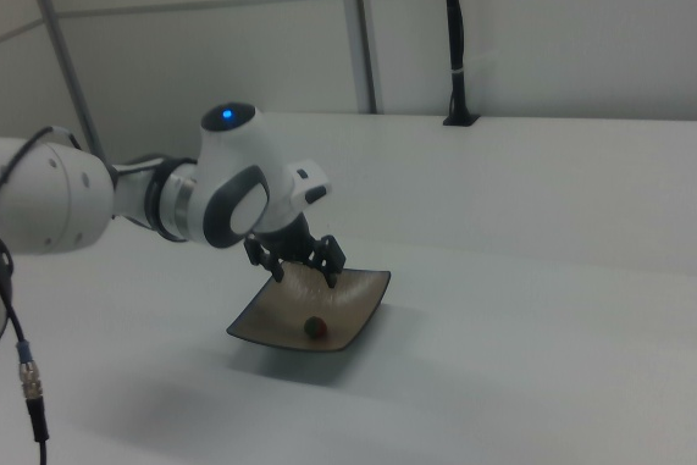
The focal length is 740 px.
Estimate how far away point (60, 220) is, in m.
0.678
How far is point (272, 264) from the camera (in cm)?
112.2
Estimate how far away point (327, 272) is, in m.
1.100
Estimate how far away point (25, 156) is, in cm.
65.4
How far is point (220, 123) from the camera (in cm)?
88.5
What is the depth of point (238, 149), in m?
0.890
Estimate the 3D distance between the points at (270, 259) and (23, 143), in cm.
49.6
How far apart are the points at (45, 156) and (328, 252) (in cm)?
47.6
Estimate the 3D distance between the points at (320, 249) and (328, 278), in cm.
7.3
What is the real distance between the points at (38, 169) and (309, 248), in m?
0.480
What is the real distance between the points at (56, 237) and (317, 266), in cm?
47.1
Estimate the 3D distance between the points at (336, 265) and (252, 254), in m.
0.137
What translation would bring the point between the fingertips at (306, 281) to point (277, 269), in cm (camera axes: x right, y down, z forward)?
-4.6, -1.9, 0.2
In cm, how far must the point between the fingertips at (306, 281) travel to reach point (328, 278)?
5.7
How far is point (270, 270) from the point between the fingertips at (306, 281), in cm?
6.1
